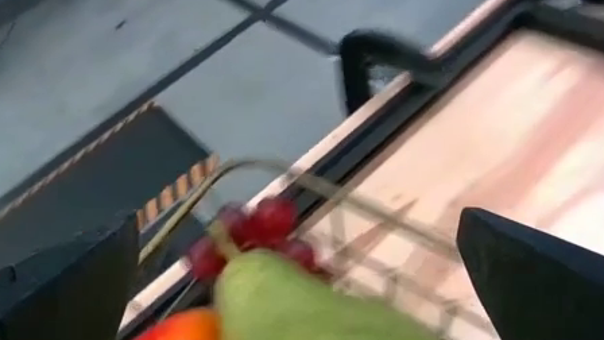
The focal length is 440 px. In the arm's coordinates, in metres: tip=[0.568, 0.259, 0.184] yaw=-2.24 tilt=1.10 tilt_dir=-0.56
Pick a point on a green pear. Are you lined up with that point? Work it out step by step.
Green pear: pixel (322, 337)
Spot straight below the gripper: (319, 295)
Gap right in the image ≈ 0.000 m
Gap up in the image ≈ -0.015 m
Image right, in the arm's axes = (cos(yaw), sin(yaw)) = (cos(-2.24), sin(-2.24)) = (-0.620, -0.784)
Image up, in the arm's axes = (-sin(yaw), cos(yaw)) = (0.784, -0.620)
Move = gap right × image right + gap up × image up = 0.000 × (-0.620, -0.784) + (-0.015) × (0.784, -0.620) = (-0.012, 0.009) m
Goal = tip + move = (0.568, 0.259) + (-0.012, 0.009) = (0.556, 0.268) m
Distance to move = √((-0.012)² + 0.009²) = 0.015 m
Lined up (within 0.02 m)? 0.015 < 0.02, so yes
